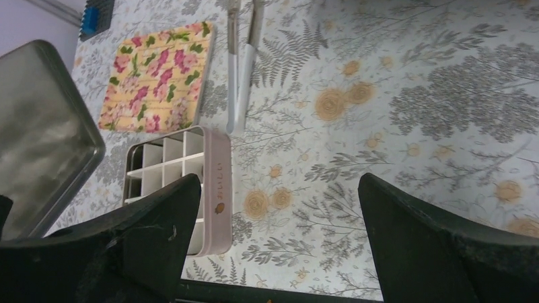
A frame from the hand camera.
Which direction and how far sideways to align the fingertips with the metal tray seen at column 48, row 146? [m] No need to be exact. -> left by 0.27 m
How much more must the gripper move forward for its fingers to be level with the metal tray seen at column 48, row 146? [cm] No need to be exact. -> 13 cm
